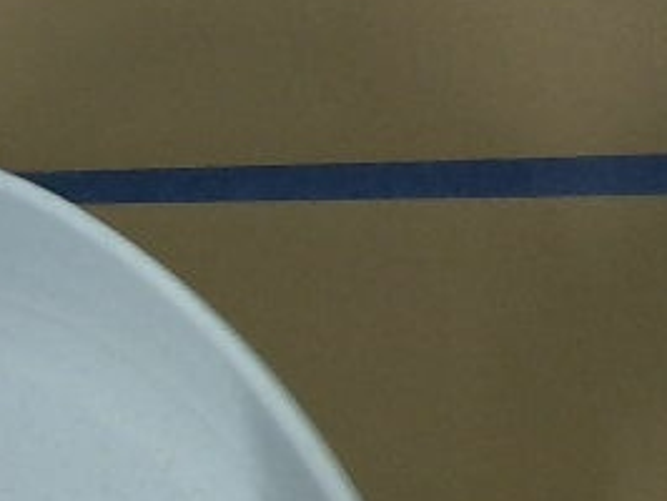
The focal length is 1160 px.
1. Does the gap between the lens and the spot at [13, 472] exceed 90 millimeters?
Yes.
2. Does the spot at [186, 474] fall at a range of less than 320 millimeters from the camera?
Yes.
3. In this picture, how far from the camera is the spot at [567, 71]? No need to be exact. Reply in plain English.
From where the picture was taken, the spot at [567, 71] is about 294 millimeters away.
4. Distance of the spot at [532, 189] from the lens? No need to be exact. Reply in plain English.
Looking through the camera, the spot at [532, 189] is about 293 millimeters away.
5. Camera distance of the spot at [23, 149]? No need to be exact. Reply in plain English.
Measured from the camera, the spot at [23, 149] is 357 millimeters away.
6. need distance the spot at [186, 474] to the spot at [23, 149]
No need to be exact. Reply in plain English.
Straight-line distance, the spot at [186, 474] to the spot at [23, 149]: 207 millimeters.
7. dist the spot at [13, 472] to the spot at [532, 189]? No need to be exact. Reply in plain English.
The distance from the spot at [13, 472] to the spot at [532, 189] is 157 millimeters.
